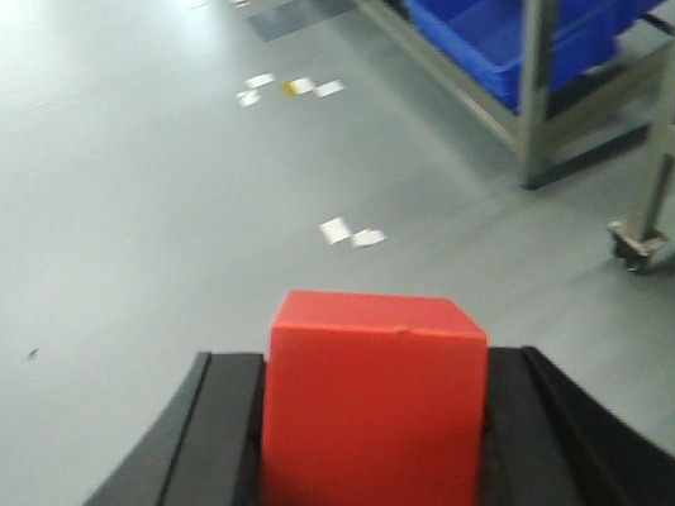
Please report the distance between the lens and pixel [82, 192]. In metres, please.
~1.590 m

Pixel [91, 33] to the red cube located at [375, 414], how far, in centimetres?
~225.5 cm

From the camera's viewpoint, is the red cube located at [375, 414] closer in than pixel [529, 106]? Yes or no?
yes

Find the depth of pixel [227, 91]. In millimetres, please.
~1755 mm

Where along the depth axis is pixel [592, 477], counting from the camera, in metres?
~0.082 m

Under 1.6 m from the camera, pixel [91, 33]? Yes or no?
no

